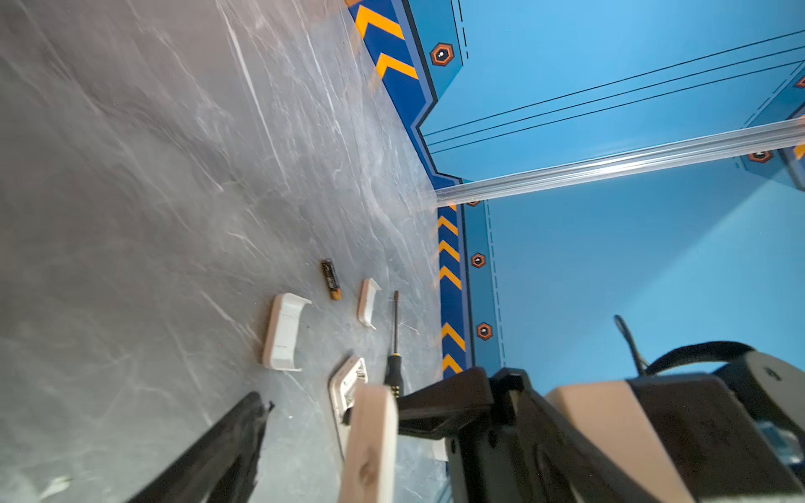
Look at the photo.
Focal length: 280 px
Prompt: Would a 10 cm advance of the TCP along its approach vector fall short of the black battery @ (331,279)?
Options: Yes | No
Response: Yes

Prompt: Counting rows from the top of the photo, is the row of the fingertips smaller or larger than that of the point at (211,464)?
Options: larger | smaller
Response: smaller

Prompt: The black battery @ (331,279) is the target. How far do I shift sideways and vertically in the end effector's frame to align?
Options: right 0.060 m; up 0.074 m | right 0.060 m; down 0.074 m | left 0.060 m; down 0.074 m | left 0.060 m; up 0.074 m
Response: left 0.060 m; down 0.074 m

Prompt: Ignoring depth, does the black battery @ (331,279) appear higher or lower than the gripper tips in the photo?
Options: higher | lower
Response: higher

